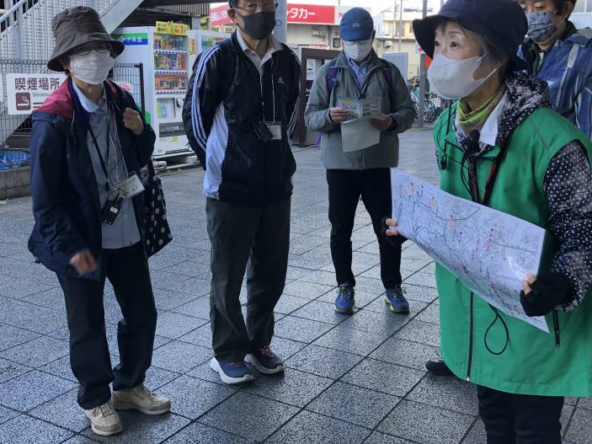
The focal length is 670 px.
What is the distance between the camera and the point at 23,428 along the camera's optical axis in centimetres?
315

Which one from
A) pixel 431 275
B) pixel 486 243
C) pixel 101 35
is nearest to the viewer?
pixel 486 243

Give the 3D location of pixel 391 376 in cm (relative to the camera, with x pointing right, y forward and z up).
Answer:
(52, 375, -85)

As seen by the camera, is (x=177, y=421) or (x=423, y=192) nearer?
(x=423, y=192)

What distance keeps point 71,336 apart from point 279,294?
1.22 meters

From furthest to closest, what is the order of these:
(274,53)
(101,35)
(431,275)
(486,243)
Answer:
(431,275)
(274,53)
(101,35)
(486,243)

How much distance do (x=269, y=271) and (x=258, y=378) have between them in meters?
0.59

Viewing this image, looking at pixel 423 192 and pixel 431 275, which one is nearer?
pixel 423 192

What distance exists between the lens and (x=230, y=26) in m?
22.6

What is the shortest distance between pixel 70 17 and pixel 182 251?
12.0 ft

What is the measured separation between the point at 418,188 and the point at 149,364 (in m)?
1.82

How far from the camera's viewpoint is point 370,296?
16.8 ft

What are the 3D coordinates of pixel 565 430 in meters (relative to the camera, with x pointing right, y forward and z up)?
(1.25, 3.17, -0.97)

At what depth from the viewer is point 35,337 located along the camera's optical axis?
4249mm

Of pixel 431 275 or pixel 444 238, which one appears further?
pixel 431 275

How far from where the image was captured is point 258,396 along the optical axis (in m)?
3.53

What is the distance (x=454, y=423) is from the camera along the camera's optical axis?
3250 mm

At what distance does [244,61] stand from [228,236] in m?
0.92

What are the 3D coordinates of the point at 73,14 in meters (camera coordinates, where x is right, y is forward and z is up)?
(-1.00, 2.96, 0.93)

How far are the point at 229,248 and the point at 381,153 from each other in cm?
151

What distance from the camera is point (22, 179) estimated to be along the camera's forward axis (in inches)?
360

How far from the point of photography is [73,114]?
9.52 ft

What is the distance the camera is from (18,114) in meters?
9.19
